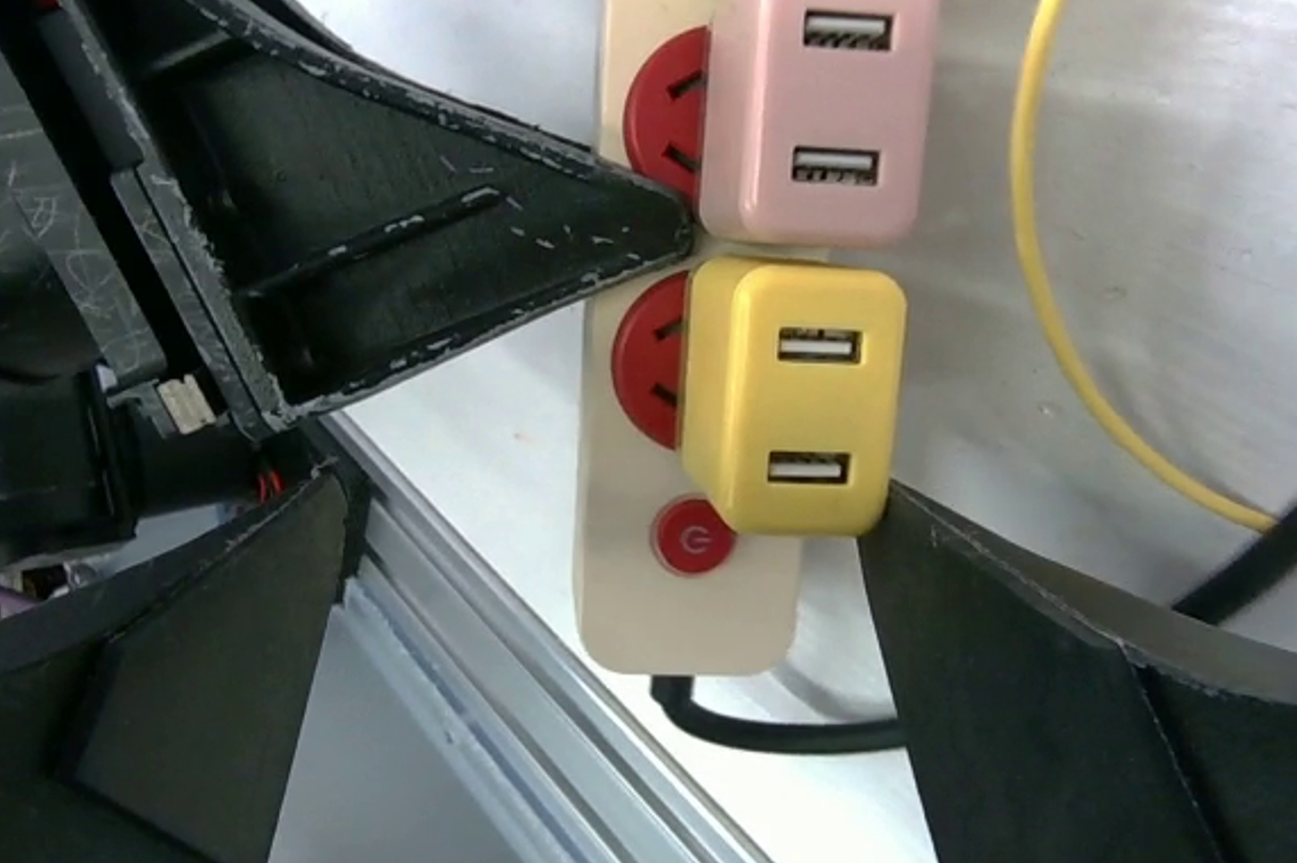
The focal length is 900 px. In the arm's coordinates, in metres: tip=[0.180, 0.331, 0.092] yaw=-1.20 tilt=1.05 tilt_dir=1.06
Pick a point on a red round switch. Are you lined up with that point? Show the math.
Red round switch: at (691, 537)
Spot straight below the gripper: (676, 483)
Gap right in the image: about -0.004 m
Gap up in the image: about -0.012 m
Image right, in the arm's axes = (cos(yaw), sin(yaw)) = (cos(-1.20), sin(-1.20)) = (0.362, -0.932)
Image up, in the arm's axes = (-sin(yaw), cos(yaw)) = (0.932, 0.362)
Move = gap right * image right + gap up * image up = -0.004 * (0.362, -0.932) + (-0.012) * (0.932, 0.362) = (-0.013, -0.001) m
Goal = tip + move = (0.180, 0.331) + (-0.013, -0.001) = (0.167, 0.330) m
Distance to move = sqrt((-0.013)^2 + (-0.001)^2) = 0.013 m
Lined up (within 0.02 m)? 0.013 < 0.02, so yes
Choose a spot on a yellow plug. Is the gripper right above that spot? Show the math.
Yellow plug: at (793, 344)
Spot straight below the gripper: (676, 483)
Gap right in the image: about 0.032 m
Gap up in the image: about 0.027 m
Image right, in the arm's axes = (cos(yaw), sin(yaw)) = (cos(-1.20), sin(-1.20)) = (0.362, -0.932)
Image up, in the arm's axes = (-sin(yaw), cos(yaw)) = (0.932, 0.362)
Move = gap right * image right + gap up * image up = 0.032 * (0.362, -0.932) + 0.027 * (0.932, 0.362) = (0.037, -0.020) m
Goal = tip + move = (0.180, 0.331) + (0.037, -0.020) = (0.217, 0.311) m
Distance to move = sqrt(0.037^2 + (-0.020)^2) = 0.042 m
Lined up (within 0.02 m)? 0.042 >= 0.02, so no
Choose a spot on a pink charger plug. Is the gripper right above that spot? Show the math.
Pink charger plug: at (823, 48)
Spot straight below the gripper: (676, 483)
Gap right in the image: about 0.036 m
Gap up in the image: about 0.068 m
Image right, in the arm's axes = (cos(yaw), sin(yaw)) = (cos(-1.20), sin(-1.20)) = (0.362, -0.932)
Image up, in the arm's axes = (-sin(yaw), cos(yaw)) = (0.932, 0.362)
Move = gap right * image right + gap up * image up = 0.036 * (0.362, -0.932) + 0.068 * (0.932, 0.362) = (0.076, -0.009) m
Goal = tip + move = (0.180, 0.331) + (0.076, -0.009) = (0.256, 0.322) m
Distance to move = sqrt(0.076^2 + (-0.009)^2) = 0.077 m
Lined up (within 0.02 m)? 0.077 >= 0.02, so no
